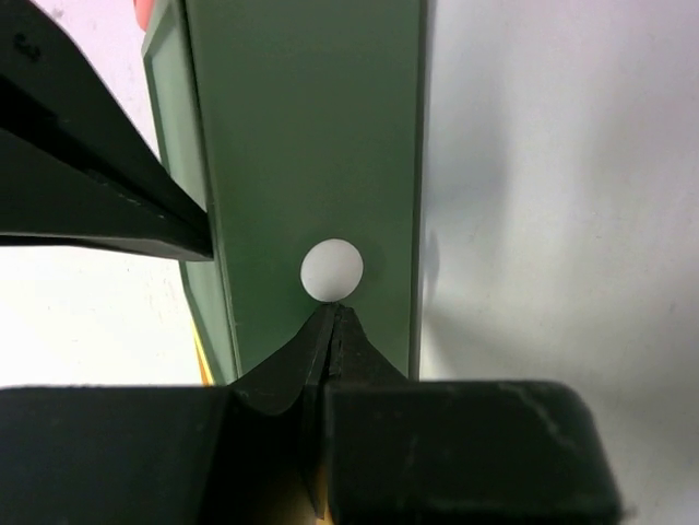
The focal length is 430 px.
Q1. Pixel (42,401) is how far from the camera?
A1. 3.3 centimeters

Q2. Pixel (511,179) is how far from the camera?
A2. 11.8 centimeters

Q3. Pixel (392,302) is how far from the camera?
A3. 16.1 centimeters

